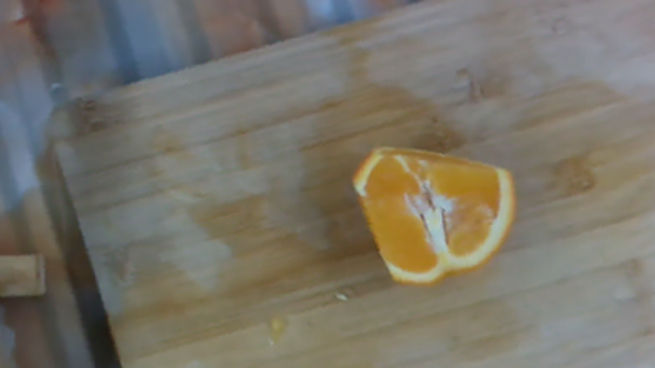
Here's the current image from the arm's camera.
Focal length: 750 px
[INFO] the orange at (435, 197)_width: 2.8 inches
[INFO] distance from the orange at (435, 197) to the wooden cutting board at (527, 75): 3.6 inches
